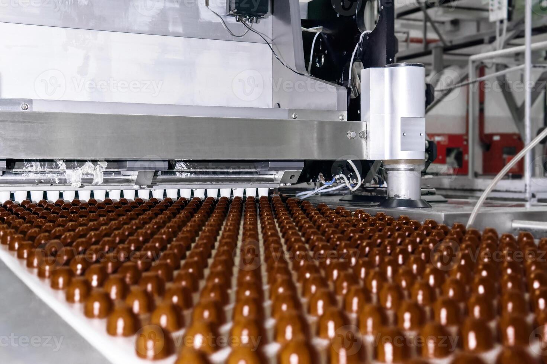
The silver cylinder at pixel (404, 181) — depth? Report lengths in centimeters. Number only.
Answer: 268.3
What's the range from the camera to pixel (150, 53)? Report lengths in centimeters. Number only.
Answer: 309.6
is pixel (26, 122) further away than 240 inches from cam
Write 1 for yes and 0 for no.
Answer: 0
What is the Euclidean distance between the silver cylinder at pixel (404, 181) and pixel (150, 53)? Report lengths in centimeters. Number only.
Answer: 111.8
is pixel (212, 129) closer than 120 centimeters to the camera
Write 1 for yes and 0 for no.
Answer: 0
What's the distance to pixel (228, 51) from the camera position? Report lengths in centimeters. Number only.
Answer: 319.9
